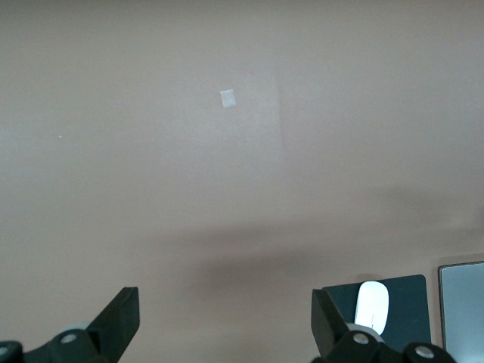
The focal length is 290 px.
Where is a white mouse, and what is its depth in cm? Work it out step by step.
Position in the image: (372, 304)
Opposite edges: (357, 304), (387, 309)
Apparent span = sqrt((387 - 357)^2 + (309 - 304)^2) = 30 px
Actual span ≈ 5.7 cm
Distance = focal length * actual span / apparent span = 290 * 5.7 / 30 = 55.1 cm
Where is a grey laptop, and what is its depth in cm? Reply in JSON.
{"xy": [461, 281], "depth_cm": 55.5}
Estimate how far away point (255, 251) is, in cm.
56.3
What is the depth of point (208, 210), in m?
0.557
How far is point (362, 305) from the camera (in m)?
0.553
